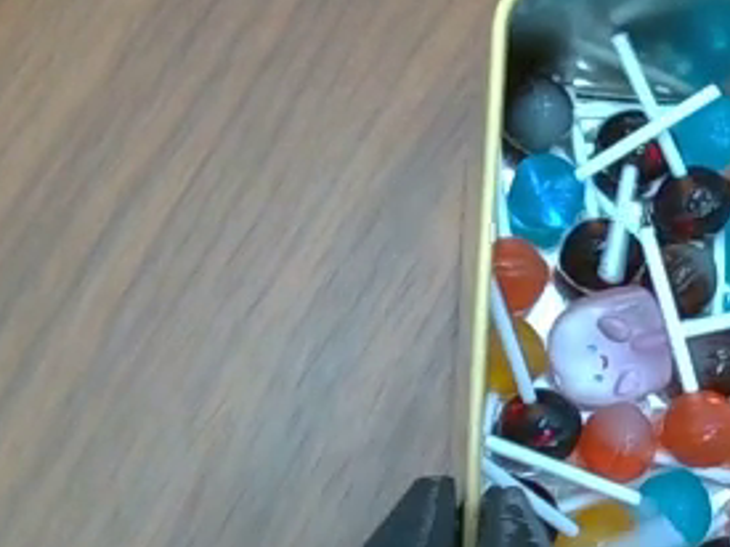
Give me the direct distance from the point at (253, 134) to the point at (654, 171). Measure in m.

0.077 metres

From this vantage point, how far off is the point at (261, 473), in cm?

18.9 centimetres

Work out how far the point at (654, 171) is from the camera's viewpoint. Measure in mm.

188 millimetres

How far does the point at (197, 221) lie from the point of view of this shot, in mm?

202 millimetres

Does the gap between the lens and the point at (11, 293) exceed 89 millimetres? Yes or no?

yes

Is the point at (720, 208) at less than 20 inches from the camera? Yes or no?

yes

